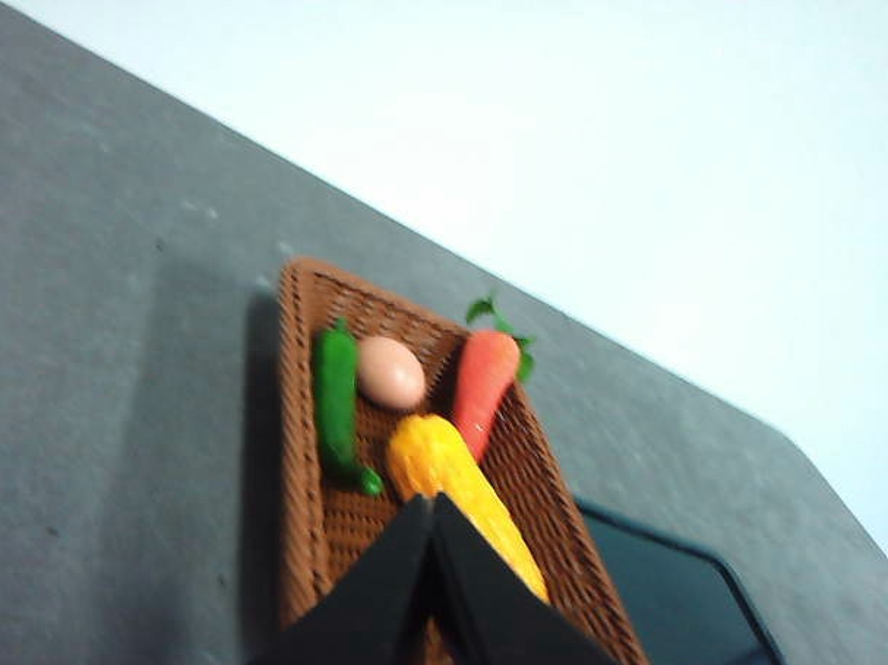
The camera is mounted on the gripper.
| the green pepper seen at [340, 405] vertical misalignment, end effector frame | Down: 92 mm. |
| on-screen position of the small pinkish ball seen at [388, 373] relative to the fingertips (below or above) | Above. |
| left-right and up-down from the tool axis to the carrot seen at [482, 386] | Right: 34 mm; down: 112 mm. |
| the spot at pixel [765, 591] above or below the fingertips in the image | Below. |
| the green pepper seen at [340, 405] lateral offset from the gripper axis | Left: 53 mm. |
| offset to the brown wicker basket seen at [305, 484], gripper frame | Left: 55 mm; down: 82 mm; forward: 141 mm. |
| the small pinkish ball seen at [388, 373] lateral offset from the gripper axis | Left: 29 mm. |
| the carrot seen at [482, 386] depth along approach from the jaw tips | 315 mm. |
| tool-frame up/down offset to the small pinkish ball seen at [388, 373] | Down: 93 mm. |
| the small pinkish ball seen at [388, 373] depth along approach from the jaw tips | 293 mm. |
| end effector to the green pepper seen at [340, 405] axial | 242 mm. |
